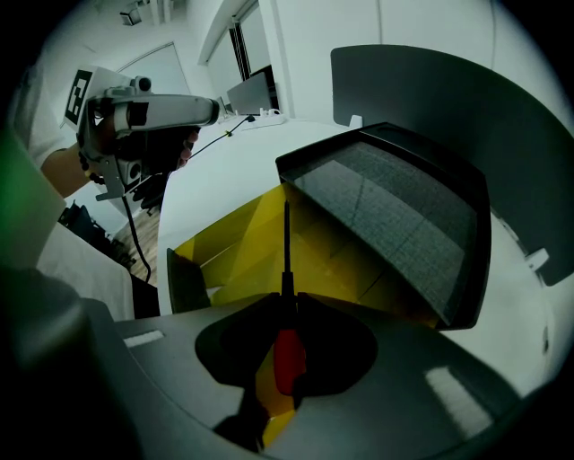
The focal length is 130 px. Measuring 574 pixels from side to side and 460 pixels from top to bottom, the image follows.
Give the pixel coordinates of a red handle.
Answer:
(288, 359)

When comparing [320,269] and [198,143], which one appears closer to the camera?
[320,269]

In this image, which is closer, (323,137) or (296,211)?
(296,211)

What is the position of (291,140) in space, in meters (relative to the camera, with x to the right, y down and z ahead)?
(0.006, -0.253, 0.356)

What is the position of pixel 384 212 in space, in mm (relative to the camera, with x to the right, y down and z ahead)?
(77, -12, 96)

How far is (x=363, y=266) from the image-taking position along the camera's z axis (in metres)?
0.128

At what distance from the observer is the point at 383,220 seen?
92 mm

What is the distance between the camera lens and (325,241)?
153 millimetres

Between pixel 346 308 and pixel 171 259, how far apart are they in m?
0.159

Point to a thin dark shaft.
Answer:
(286, 238)

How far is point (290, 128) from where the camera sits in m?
0.436

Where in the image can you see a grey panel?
(431, 89)

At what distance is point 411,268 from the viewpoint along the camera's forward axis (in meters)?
0.068

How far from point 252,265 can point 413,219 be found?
0.165 metres

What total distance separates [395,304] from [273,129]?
60.4 cm

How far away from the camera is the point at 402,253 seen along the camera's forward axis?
0.075m

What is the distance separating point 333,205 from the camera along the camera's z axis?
10.9cm

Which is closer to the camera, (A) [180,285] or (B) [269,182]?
(A) [180,285]

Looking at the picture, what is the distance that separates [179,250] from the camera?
0.414ft

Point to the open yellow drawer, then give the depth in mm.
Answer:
[228, 248], 169 mm

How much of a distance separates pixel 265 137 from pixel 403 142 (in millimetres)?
407
